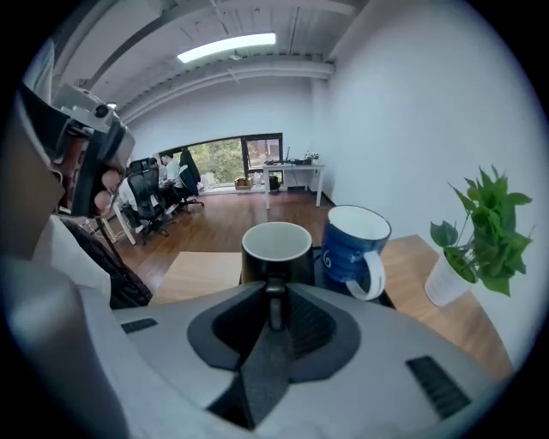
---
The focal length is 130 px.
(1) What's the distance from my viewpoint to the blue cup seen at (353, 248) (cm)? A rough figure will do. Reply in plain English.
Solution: 12 cm from the camera.
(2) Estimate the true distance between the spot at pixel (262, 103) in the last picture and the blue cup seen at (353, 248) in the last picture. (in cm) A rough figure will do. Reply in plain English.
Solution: Best guess: 334 cm.
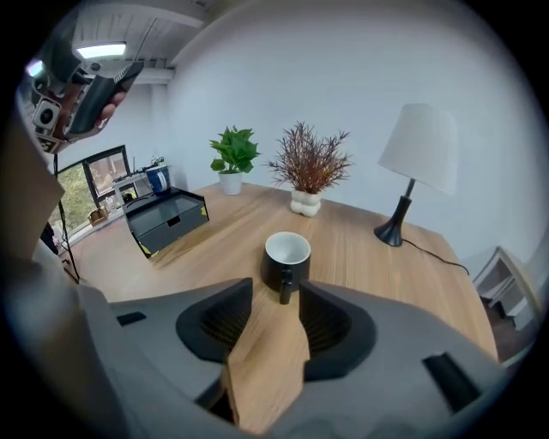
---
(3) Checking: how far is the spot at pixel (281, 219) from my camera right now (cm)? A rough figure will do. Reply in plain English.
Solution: The camera is 39 cm from the spot at pixel (281, 219).
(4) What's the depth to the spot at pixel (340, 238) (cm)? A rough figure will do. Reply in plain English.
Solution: About 31 cm.
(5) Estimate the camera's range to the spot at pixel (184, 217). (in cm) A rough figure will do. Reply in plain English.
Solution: Its depth is about 29 cm.
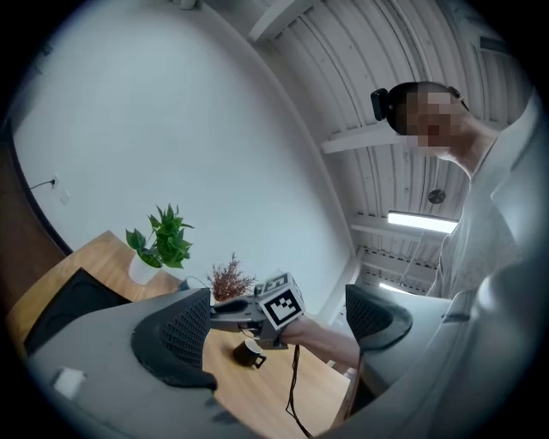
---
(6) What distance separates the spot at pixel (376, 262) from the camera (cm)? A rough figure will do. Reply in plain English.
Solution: Estimated at 274 cm.
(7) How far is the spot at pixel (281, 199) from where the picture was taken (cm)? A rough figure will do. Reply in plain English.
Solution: It's about 140 cm away.
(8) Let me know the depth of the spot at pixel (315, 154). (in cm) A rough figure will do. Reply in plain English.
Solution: About 154 cm.
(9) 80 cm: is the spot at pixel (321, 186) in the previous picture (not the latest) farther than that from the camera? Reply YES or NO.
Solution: NO.
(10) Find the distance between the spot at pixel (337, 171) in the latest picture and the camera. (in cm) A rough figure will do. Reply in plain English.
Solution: Close to 179 cm.
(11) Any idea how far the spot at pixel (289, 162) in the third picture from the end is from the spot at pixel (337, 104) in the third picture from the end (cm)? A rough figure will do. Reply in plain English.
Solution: Around 126 cm.
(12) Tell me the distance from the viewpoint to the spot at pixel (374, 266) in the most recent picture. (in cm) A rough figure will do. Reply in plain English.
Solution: The camera is 273 cm from the spot at pixel (374, 266) in the most recent picture.
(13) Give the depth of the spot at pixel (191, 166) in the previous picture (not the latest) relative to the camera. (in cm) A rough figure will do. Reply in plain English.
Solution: Maybe 183 cm.
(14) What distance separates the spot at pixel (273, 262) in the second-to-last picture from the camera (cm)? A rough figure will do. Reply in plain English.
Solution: The depth is 18 cm.
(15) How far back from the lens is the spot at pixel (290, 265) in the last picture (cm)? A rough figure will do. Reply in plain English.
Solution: Maybe 162 cm.
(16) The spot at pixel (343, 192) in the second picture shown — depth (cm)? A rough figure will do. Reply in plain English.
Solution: Looks like 88 cm.
